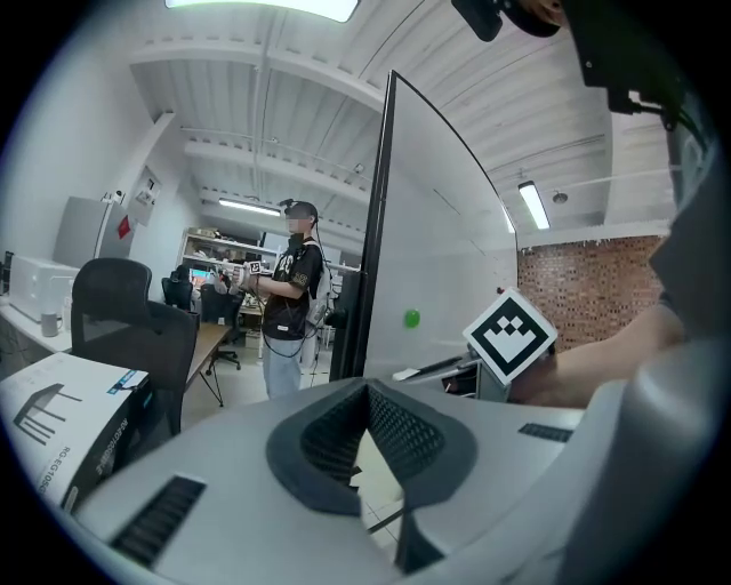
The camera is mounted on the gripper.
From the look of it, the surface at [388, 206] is 251 millimeters from the camera.
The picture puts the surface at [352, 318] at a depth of 209 millimeters.
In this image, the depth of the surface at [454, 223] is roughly 376 millimeters.
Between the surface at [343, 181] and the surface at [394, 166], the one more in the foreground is the surface at [394, 166].
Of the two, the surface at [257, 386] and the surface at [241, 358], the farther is the surface at [241, 358].
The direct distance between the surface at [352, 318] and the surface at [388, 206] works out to 179 millimeters.
